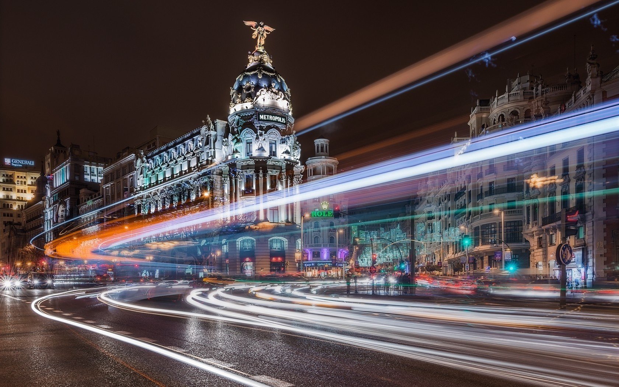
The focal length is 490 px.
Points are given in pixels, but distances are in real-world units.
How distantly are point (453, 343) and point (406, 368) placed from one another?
3014 millimetres

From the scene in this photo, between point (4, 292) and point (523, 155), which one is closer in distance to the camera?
point (4, 292)

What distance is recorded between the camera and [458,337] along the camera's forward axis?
12555mm

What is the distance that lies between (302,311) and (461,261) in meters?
41.5

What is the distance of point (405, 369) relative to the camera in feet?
29.7

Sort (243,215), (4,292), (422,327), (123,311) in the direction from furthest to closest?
(243,215), (4,292), (123,311), (422,327)

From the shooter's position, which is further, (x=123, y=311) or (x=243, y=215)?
(x=243, y=215)

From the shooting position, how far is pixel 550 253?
4575cm

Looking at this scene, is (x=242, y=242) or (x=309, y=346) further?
(x=242, y=242)

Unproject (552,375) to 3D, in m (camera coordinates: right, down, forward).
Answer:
(4.20, 3.14, 8.41)

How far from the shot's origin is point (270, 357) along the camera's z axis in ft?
34.2

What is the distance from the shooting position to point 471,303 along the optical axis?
2472cm

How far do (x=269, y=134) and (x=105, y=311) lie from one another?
56.8 metres

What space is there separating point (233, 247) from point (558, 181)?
4838cm

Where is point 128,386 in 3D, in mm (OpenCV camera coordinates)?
(-3013, 3215, 8086)

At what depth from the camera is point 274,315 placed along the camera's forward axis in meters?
19.1

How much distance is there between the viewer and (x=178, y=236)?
78.6 m

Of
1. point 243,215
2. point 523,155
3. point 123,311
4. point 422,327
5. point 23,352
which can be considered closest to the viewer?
point 23,352

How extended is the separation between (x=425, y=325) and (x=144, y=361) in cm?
872

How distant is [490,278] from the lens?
4822 centimetres

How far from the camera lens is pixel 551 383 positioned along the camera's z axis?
784 cm

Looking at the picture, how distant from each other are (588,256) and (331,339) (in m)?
31.5

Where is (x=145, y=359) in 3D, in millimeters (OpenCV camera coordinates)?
(-3464, 3511, 10281)
